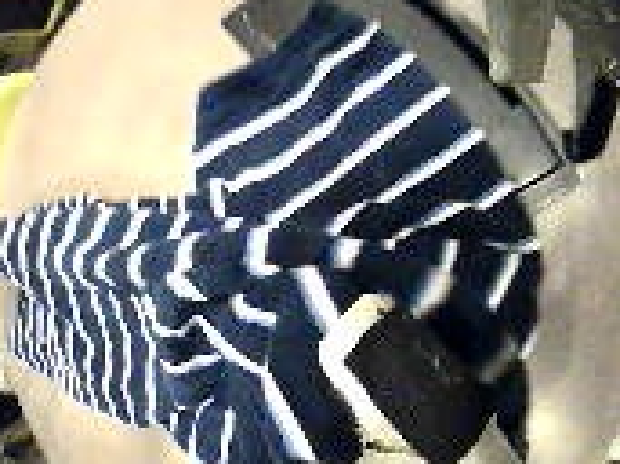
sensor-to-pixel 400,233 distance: 4.8 in.
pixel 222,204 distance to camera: 6.1 in.
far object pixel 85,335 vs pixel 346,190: Pixel 85,335.
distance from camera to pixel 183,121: 7.5 in.
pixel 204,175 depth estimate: 6.4 in.
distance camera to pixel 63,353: 7.7 in.
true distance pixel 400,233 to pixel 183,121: 6.7 in.
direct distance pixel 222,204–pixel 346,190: 2.7 in.
